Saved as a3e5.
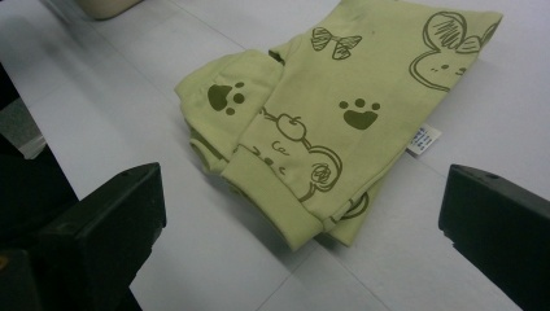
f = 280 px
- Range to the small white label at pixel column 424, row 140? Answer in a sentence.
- The camera is 20.5cm from the small white label at pixel column 424, row 140.
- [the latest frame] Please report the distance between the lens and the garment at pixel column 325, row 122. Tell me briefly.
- Roughly 20.0cm.
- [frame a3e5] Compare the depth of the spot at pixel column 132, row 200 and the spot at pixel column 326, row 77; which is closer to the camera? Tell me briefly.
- The spot at pixel column 132, row 200.
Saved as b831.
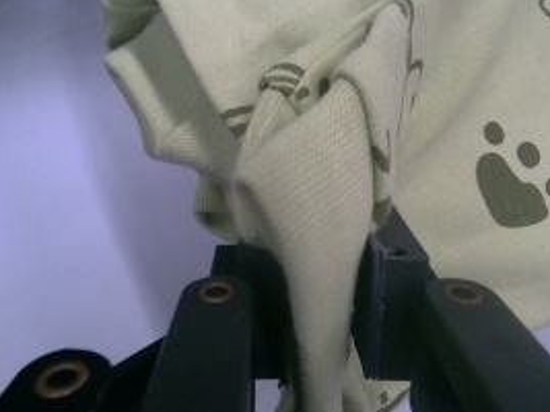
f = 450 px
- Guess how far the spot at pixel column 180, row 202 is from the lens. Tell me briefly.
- Close to 21.7cm.
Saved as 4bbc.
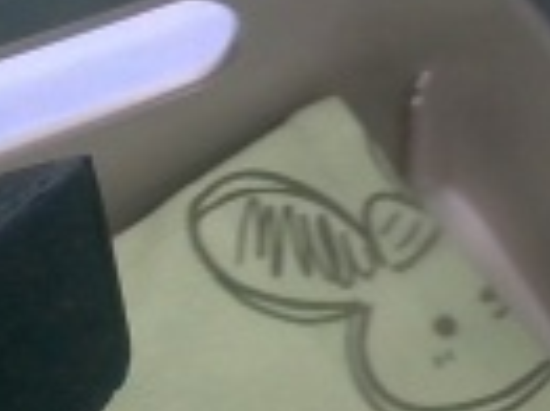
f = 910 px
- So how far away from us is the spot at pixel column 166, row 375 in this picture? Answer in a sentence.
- Its depth is about 19.1cm.
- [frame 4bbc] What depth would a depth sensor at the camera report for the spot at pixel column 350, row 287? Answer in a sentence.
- That's 20.0cm.
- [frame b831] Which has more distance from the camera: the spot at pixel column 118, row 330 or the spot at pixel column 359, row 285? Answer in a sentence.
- The more distant is the spot at pixel column 118, row 330.
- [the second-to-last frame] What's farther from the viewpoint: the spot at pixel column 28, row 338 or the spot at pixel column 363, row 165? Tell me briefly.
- The spot at pixel column 28, row 338, I'd say.
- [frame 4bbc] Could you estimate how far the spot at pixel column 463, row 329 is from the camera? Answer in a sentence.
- Its depth is about 19.0cm.
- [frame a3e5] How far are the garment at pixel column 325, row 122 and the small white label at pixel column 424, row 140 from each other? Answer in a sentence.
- They're about 7.5cm apart.
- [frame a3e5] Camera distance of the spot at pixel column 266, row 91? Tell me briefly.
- 20.4cm, roughly.
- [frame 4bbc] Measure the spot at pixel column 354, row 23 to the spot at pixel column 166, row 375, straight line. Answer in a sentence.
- It comes to 8.5cm.
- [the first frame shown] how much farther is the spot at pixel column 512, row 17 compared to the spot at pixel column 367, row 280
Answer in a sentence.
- It's 9.1cm deeper.
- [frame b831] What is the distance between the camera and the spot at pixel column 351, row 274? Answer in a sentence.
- Its depth is about 8.0cm.
